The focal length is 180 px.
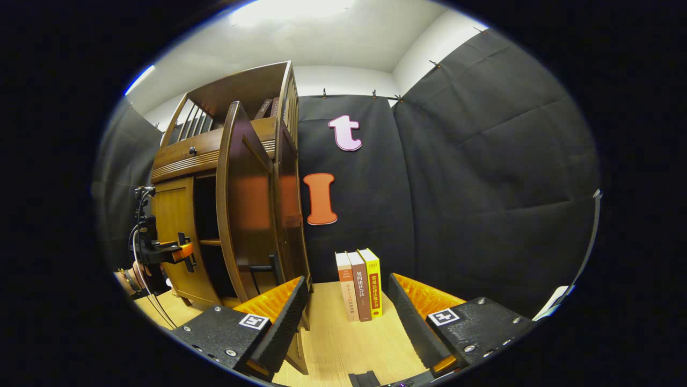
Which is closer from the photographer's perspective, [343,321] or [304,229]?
[343,321]

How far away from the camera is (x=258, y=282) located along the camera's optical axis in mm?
173

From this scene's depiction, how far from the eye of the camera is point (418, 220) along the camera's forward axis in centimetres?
101.6

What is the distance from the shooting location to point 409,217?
103.3cm

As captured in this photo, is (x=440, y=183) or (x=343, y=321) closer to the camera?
(x=343, y=321)

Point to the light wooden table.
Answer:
(343, 344)

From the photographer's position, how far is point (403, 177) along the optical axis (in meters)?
1.066

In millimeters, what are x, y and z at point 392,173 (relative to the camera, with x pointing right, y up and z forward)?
(307, 172, 1065)

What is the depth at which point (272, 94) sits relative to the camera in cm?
72.3

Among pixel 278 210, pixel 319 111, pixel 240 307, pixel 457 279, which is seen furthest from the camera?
pixel 319 111

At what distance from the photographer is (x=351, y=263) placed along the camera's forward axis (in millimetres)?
496

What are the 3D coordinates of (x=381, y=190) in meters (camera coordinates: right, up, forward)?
(0.230, 0.046, 1.047)

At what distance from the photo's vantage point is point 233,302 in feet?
1.484

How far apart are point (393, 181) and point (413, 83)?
1530 millimetres

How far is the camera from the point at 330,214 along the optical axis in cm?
99.7

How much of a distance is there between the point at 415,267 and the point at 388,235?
348 millimetres

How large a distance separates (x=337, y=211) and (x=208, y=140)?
31.08 inches

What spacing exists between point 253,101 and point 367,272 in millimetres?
1095
